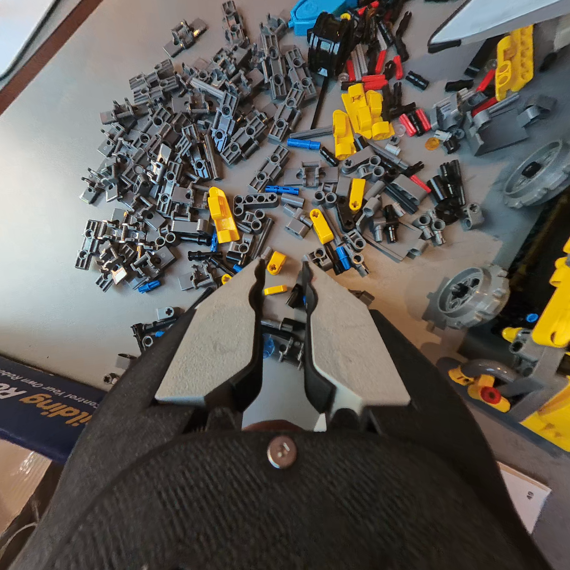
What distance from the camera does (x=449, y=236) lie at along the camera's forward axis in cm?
15.7

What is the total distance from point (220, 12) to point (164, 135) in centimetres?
12.1

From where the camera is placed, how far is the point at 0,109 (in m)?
0.212

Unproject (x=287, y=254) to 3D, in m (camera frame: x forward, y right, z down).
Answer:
(0.169, 0.002, -0.022)

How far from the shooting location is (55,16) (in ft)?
0.709

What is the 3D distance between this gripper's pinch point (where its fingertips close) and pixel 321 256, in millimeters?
28

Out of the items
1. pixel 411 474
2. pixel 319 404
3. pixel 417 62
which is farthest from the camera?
pixel 417 62

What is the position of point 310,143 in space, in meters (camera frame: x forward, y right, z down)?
(0.169, 0.018, -0.100)

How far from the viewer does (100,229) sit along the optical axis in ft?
0.587

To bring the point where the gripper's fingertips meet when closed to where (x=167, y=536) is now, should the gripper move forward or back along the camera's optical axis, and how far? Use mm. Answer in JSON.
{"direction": "back", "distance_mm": 113}

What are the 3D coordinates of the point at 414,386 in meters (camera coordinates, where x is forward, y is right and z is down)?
(0.067, 0.036, 0.028)

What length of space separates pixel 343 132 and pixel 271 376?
0.175 metres

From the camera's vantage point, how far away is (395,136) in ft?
0.540

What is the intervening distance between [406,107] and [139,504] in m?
0.230

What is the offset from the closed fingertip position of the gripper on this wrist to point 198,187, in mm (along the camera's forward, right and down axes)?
(17, -61, -54)

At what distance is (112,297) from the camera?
0.180m

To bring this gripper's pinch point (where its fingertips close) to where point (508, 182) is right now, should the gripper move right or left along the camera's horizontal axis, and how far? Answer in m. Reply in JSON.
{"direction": "right", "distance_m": 0.139}

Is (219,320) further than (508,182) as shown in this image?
No

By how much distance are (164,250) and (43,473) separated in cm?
13.2

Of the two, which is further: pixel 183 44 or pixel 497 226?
pixel 183 44

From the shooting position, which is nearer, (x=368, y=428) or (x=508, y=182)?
(x=368, y=428)

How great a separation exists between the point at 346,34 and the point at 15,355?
32.8 centimetres

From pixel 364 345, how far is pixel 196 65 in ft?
0.801

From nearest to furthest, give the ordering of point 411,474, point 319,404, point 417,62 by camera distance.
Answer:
point 411,474 → point 319,404 → point 417,62

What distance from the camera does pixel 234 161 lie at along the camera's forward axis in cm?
18.0

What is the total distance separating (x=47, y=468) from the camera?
116mm

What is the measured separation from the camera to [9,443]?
0.118 metres
